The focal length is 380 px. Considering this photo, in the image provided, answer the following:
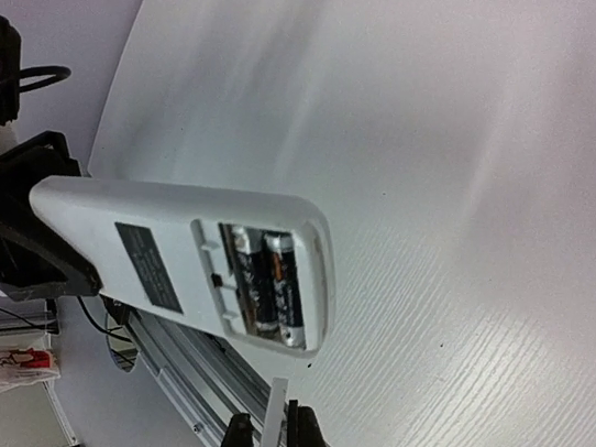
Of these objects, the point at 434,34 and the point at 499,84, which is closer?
the point at 499,84

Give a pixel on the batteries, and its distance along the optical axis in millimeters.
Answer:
(267,281), 101 millimeters

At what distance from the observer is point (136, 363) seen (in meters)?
0.439

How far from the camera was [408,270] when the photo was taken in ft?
0.802

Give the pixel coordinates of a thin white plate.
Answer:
(274, 435)

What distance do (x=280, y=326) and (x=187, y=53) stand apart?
15.75 inches

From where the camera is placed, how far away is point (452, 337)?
0.731 feet

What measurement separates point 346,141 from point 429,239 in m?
0.095

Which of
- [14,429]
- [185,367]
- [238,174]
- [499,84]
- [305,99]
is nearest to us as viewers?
[499,84]

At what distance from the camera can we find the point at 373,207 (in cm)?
26.2

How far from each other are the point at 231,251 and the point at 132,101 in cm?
47.8

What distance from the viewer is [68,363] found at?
24.21 inches

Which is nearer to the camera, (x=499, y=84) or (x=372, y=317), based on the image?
(x=499, y=84)

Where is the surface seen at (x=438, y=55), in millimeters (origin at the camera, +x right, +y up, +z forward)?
(98, 115, 232)

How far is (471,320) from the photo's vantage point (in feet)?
0.709

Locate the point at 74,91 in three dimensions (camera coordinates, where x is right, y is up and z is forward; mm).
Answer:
(-357, 217, 512)

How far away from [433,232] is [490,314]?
0.064 metres

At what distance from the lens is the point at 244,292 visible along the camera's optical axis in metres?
0.107

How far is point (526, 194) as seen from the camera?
199mm
